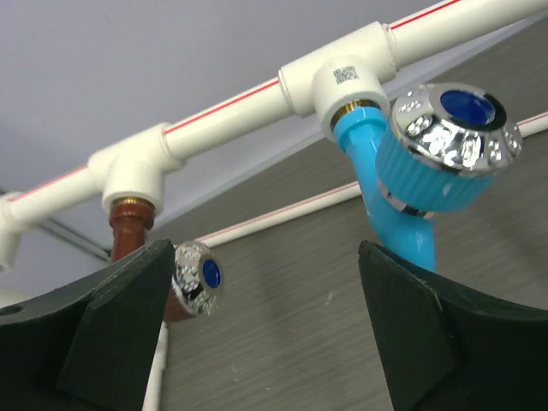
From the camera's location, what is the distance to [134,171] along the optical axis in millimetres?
221

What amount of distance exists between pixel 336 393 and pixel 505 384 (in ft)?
1.46

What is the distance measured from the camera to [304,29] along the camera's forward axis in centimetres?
57.7

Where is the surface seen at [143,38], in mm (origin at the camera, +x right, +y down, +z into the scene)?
(-205, -262, 519)

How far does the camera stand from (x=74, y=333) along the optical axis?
7.3cm

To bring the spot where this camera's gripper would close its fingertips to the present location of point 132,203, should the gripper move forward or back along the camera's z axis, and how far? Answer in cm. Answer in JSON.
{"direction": "forward", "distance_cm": 6.5}

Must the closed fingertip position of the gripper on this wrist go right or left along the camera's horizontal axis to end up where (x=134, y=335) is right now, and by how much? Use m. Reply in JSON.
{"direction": "left", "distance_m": 0.041}

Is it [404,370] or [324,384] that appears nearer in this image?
[404,370]

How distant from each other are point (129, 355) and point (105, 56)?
551 mm

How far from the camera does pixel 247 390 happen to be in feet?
1.63

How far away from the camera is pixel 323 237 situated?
0.58 metres

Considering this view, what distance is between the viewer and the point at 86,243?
77.8 cm

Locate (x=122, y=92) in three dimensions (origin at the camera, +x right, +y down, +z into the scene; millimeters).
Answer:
(-259, -196, 568)

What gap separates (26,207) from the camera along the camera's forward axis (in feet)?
0.85

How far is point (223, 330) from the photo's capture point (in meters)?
0.57

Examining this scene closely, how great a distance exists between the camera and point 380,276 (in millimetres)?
123

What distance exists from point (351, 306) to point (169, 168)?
14.70 inches

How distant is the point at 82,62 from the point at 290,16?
0.34 meters

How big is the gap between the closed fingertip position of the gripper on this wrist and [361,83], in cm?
9.7

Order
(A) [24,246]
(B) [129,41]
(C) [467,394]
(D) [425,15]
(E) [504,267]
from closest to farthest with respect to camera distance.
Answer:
(C) [467,394], (D) [425,15], (E) [504,267], (B) [129,41], (A) [24,246]

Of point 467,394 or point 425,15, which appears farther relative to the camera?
point 425,15

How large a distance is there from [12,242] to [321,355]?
397mm

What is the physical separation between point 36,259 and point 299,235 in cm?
51.9

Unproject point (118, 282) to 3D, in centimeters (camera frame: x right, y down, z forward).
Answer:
(-4.4, 2.2, 9.5)

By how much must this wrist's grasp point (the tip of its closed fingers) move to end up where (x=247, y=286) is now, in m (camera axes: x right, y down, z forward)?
(-0.044, 0.121, 0.446)

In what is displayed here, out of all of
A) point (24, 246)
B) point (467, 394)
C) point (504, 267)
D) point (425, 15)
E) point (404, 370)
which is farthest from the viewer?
point (24, 246)

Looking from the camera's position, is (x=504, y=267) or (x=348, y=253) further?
(x=348, y=253)
